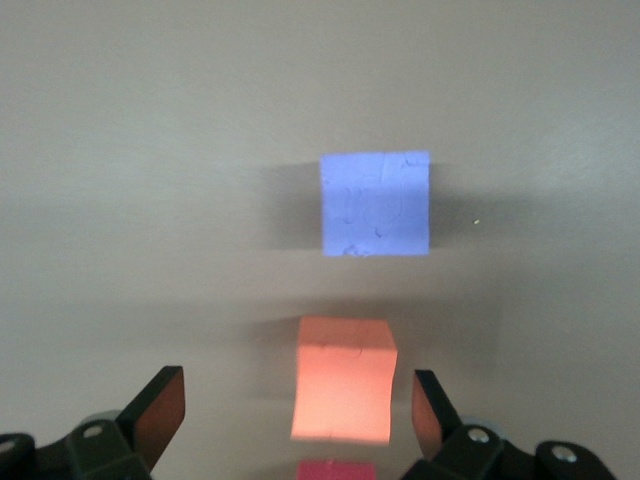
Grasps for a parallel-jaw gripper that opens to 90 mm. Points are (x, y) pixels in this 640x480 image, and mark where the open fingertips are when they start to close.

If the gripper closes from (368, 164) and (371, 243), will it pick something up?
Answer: No

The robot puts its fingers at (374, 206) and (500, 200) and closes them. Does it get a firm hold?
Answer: No

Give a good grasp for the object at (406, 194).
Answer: [[307, 203], [434, 202]]

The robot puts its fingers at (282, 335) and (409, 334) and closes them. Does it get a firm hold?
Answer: Yes

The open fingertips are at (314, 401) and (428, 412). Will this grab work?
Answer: No

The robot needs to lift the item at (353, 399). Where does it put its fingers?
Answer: [[284, 366], [399, 377]]

